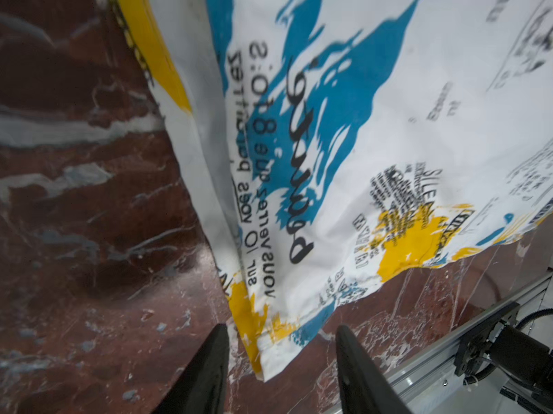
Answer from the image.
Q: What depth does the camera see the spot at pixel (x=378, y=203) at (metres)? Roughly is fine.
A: About 0.13 m
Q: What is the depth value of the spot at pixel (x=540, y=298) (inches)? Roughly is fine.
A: About 21 in
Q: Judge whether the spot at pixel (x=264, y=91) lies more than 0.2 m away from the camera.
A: Nope
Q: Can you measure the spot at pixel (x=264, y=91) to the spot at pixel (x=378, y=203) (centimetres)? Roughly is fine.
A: About 8 cm
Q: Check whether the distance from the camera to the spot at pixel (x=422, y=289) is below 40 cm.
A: Yep
